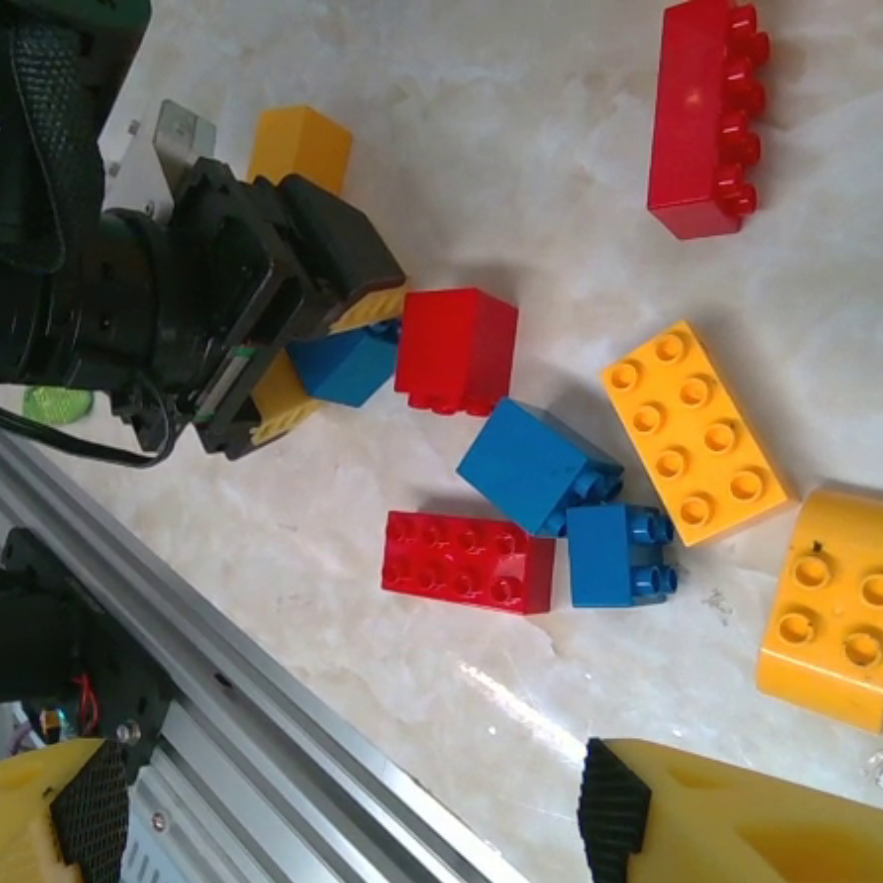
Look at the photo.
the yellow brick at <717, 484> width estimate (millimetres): 31
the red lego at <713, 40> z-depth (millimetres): 228
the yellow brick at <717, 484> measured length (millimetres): 63
